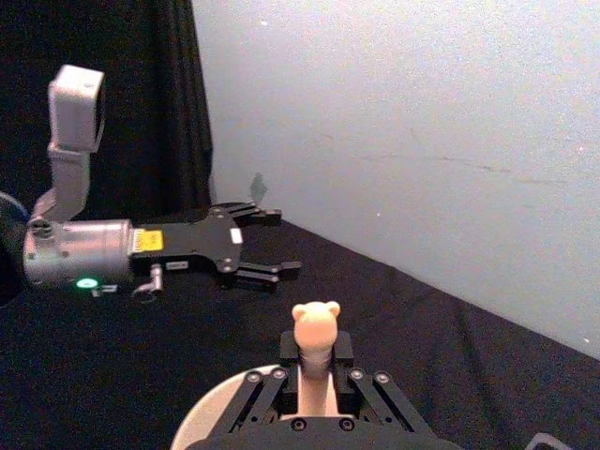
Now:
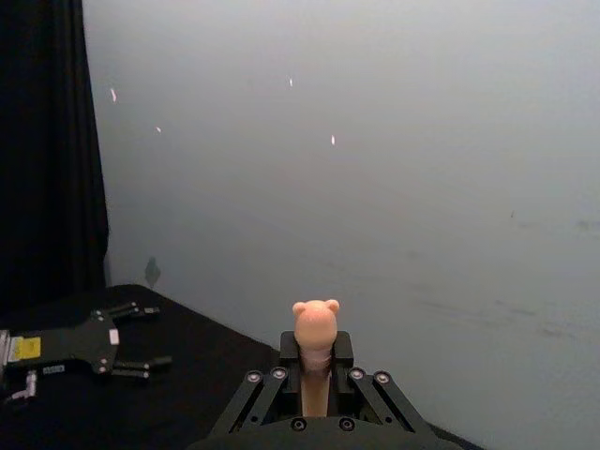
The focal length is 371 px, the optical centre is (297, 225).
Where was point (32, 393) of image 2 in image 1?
[158, 286]
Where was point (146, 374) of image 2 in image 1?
[274, 278]
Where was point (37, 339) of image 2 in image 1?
[158, 232]
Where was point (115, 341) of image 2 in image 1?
[238, 241]
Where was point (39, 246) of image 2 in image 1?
[150, 163]
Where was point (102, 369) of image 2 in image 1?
[227, 269]
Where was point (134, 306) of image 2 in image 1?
[254, 206]
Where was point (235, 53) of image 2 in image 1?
out of view
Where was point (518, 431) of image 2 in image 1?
out of view
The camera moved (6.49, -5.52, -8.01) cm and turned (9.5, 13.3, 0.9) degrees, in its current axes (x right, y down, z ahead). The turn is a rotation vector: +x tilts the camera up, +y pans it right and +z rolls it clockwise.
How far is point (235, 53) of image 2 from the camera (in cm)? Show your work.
In image 1: out of view, so can't triangulate
Depth by eye ≈ 61.2 cm
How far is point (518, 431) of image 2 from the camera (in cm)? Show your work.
In image 1: out of view, so can't triangulate
Depth by eye ≈ 42.4 cm
